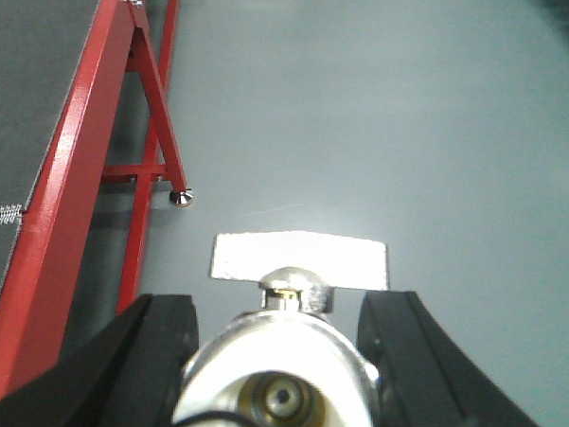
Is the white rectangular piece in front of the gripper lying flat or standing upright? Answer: The white rectangular piece appears to be lying flat.
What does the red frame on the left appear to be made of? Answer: Painted metal
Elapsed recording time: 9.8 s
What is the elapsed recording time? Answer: The elapsed recording time is 9.8 seconds.
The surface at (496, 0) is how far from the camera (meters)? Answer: ~2.16 metres
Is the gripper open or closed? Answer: The gripper is open, with its two dark jaws set apart.
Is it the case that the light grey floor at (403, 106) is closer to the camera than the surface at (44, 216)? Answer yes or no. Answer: no
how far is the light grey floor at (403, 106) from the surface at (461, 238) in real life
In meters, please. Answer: ~0.58 metres
